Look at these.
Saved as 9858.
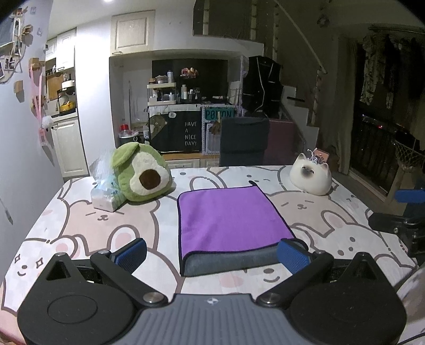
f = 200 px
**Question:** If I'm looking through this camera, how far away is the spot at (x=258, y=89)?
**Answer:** Approximately 195.3 cm

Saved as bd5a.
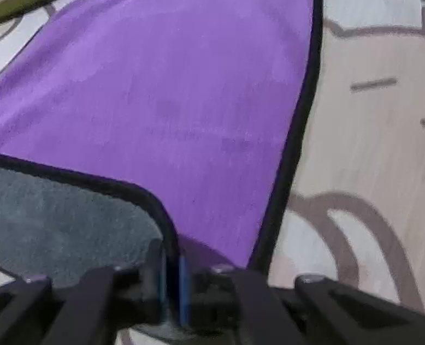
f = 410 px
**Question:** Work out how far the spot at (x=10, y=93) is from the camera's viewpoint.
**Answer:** Approximately 32.8 cm

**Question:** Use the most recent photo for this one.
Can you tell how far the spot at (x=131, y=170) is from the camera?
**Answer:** Approximately 25.4 cm

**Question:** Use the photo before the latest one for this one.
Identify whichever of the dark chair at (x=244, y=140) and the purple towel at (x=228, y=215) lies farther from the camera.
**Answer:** The dark chair

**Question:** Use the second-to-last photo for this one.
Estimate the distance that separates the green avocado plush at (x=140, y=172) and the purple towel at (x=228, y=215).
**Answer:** Approximately 29.0 cm

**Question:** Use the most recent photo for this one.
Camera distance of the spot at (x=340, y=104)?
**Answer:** Approximately 26.4 cm

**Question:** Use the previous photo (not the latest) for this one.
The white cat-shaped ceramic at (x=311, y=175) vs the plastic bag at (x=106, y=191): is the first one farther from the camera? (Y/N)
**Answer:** Y

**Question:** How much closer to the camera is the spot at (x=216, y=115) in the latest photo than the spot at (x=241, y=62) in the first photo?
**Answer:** 155.9 cm

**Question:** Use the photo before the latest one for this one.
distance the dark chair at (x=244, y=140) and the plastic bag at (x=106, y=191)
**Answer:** Approximately 113.3 cm

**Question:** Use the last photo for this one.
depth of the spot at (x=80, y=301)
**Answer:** Approximately 8.0 cm

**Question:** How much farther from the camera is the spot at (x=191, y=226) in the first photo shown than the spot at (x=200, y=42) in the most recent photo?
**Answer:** 18.5 cm

